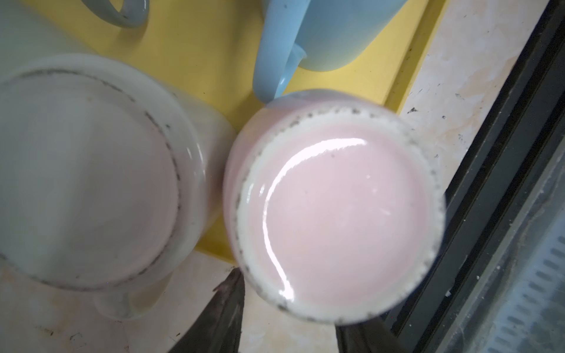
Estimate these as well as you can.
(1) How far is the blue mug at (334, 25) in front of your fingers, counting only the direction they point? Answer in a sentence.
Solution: I'd say 5.0 cm.
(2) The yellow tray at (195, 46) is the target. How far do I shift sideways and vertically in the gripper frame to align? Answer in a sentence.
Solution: Move the gripper 6.1 cm to the left and 9.7 cm up.
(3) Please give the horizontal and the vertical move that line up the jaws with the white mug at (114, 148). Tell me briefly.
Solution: 5.7 cm to the left and 6.4 cm up.
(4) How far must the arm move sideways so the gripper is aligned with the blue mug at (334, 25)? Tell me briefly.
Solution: Close to 2.3 cm to the right.
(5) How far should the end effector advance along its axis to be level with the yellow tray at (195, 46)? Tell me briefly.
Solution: 9.3 cm along the approach axis.
